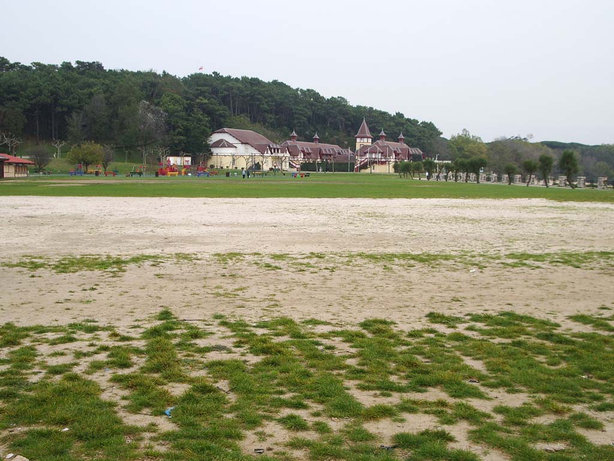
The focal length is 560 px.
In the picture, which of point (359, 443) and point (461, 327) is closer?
point (359, 443)

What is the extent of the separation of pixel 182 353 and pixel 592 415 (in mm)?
4165

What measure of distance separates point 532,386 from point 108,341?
478 centimetres

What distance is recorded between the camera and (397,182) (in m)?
70.4

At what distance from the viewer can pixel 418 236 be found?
17.4m

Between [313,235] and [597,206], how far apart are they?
74.3 ft

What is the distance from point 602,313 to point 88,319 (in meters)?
7.44

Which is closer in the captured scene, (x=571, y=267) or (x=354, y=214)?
(x=571, y=267)

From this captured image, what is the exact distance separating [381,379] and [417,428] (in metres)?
1.10

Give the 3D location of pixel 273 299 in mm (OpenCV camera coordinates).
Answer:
(-543, 1120, 9156)

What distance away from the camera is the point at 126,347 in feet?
21.4

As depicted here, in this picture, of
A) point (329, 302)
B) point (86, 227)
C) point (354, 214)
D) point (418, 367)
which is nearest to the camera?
point (418, 367)

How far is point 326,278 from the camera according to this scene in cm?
1080

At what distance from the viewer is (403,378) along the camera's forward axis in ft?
18.6

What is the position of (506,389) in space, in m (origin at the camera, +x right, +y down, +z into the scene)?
(1.93, 1.54, 5.42)

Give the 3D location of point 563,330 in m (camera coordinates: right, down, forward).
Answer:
(3.43, 1.33, 7.49)

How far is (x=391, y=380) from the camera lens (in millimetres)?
5629

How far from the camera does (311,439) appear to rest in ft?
14.3

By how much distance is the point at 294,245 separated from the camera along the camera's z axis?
15.3 metres

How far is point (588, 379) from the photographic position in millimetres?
5695

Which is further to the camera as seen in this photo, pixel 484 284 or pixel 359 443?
pixel 484 284

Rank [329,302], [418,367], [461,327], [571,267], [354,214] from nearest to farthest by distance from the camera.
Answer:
[418,367], [461,327], [329,302], [571,267], [354,214]

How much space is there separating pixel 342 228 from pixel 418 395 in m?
14.2
